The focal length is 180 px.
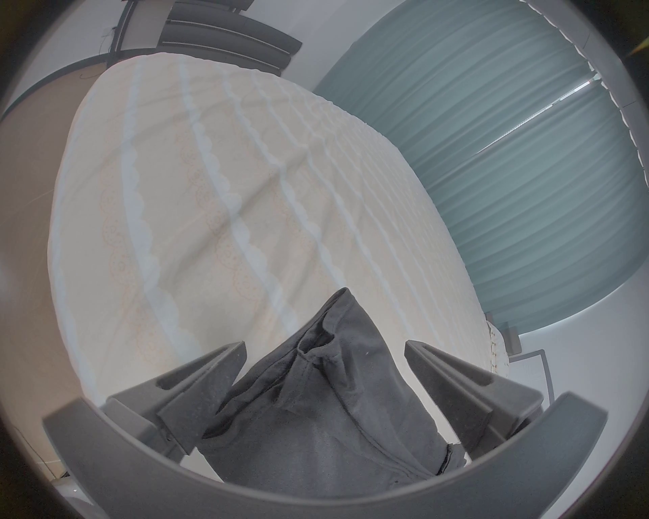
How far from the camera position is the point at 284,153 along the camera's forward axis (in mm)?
207

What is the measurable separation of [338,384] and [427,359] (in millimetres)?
75

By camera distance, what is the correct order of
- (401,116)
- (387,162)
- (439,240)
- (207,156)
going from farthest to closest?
(401,116), (439,240), (387,162), (207,156)

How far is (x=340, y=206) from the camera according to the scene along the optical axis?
24.5cm

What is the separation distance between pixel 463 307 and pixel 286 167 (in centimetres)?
74.8

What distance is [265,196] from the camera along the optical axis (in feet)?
0.534

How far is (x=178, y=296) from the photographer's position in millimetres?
89

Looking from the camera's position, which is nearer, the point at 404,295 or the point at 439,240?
the point at 404,295

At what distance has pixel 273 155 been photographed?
193 mm

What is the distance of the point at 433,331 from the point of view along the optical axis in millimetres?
298

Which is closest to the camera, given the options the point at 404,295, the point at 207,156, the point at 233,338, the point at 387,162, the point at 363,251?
the point at 233,338

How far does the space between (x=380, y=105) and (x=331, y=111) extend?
1.361 metres

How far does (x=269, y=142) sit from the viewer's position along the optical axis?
0.654 feet

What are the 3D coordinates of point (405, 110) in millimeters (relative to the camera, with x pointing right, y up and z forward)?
(715, 1297, 1151)

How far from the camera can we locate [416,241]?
0.417m

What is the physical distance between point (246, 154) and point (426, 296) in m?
0.389

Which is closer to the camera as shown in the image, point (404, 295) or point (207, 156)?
point (207, 156)

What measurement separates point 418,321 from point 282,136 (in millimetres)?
369

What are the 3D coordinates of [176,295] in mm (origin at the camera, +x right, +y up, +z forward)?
(-92, -22, 89)

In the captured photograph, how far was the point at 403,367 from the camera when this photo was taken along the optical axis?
0.202 meters

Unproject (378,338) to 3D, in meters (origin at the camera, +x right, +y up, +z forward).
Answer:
(0.057, -0.082, 0.168)

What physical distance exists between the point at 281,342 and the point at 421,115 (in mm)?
1817
